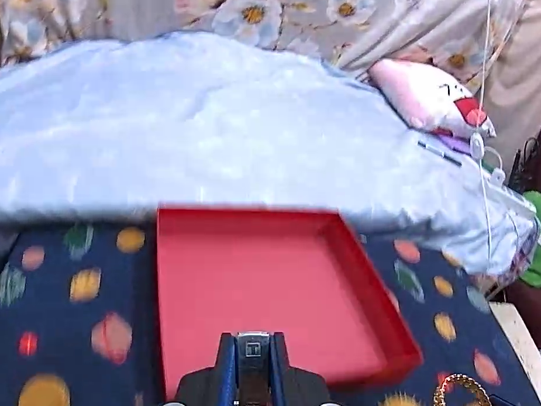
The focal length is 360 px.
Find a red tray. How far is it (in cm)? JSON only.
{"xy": [298, 274], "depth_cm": 44.1}
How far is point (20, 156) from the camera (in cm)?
44.4
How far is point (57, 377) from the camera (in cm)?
27.8
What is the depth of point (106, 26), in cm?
89.7
